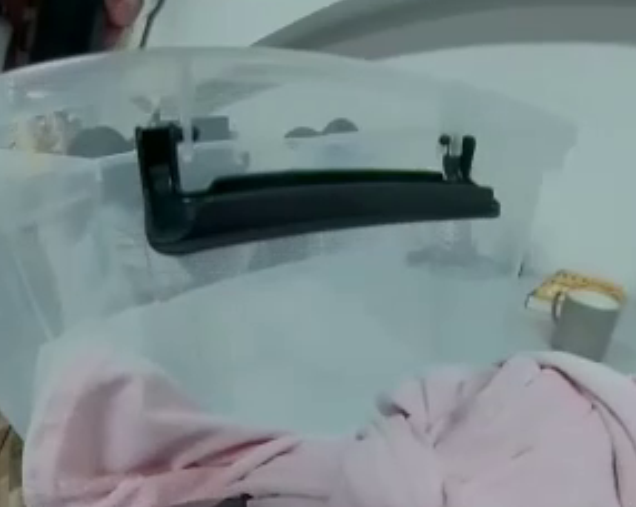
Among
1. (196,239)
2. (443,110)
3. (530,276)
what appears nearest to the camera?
(196,239)

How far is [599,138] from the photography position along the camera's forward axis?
0.584 m

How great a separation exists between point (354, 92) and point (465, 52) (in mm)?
910

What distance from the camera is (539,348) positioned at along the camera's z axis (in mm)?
408

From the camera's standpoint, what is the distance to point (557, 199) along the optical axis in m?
0.680

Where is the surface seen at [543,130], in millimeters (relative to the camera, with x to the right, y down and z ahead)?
(153, -100, 211)

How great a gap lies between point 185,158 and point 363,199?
0.071 metres

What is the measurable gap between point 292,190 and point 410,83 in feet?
0.276

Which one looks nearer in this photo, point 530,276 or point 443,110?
point 443,110

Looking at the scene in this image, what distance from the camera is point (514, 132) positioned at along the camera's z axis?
0.202m

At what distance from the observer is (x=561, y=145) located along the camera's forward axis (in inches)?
9.03

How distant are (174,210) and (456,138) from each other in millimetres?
150

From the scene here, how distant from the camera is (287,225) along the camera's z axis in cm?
13.0

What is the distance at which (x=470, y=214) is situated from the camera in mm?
158

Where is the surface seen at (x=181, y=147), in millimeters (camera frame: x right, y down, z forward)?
(-53, -42, 138)

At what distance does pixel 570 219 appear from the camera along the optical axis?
0.656 metres
